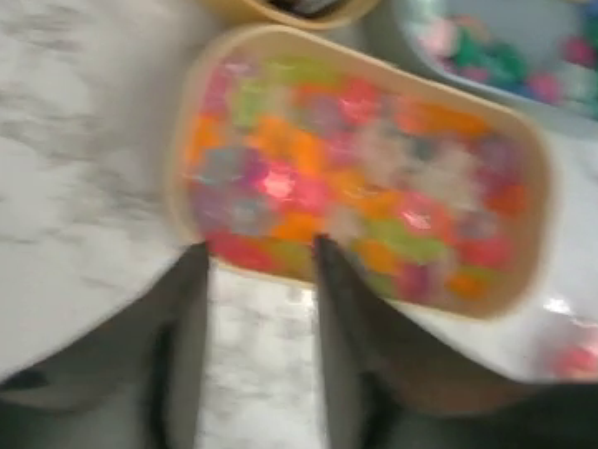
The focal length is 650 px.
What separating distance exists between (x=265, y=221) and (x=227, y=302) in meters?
0.043

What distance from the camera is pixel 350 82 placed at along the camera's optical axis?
0.976 ft

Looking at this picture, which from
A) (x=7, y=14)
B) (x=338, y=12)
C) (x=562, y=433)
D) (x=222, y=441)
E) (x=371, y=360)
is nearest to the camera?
(x=562, y=433)

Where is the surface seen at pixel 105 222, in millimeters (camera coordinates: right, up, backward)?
(-83, 1, -274)

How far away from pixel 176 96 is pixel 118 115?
2.7 centimetres

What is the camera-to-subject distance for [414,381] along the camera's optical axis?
0.075m

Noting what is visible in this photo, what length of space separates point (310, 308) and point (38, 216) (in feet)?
0.436

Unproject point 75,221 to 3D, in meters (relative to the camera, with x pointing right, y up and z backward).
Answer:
(-0.094, 0.002, -0.269)

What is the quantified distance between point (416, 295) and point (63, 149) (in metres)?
0.177

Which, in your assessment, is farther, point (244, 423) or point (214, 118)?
point (244, 423)

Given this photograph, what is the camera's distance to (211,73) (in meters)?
0.273

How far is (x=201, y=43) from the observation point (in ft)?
0.941

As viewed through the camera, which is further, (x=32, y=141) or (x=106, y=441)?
(x=32, y=141)

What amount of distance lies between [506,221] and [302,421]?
144 millimetres

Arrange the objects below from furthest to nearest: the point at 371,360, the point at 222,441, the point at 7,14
the point at 222,441 > the point at 7,14 > the point at 371,360

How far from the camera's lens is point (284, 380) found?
315 millimetres

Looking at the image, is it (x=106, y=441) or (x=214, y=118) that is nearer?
(x=106, y=441)

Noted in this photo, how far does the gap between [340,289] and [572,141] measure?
32.1 centimetres

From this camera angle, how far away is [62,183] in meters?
0.265

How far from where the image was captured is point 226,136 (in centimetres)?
27.6

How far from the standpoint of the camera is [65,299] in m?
0.269

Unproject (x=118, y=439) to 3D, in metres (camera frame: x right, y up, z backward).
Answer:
(-0.015, -0.018, -0.056)

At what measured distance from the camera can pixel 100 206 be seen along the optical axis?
273 mm
